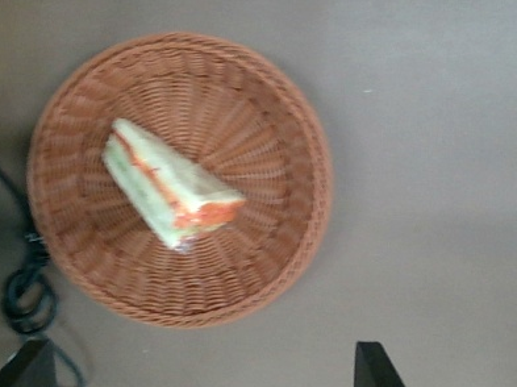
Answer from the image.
how wide would u say the basket is
A rough figure will do. Answer in a sentence. Measured across, the basket comes to 0.29 m.
What's the z-distance of the sandwich from the camera? A rough figure will do. Answer in a sentence. Judging by eye, the sandwich is 0.44 m from the camera.
